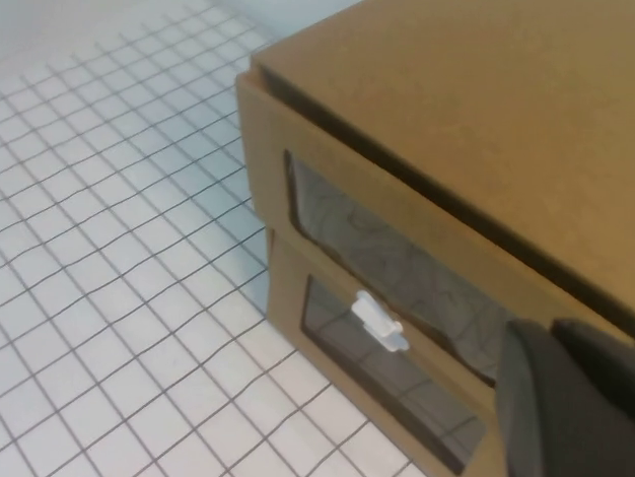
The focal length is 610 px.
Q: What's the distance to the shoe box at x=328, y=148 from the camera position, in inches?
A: About 14.3 in.
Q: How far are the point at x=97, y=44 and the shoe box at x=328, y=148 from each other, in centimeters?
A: About 72.5 cm.
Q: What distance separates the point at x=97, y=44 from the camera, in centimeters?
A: About 95.2 cm.
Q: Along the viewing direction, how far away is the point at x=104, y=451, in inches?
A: About 20.3 in.
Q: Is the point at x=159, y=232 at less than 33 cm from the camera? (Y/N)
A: N.
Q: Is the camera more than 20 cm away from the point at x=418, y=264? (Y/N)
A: Y.
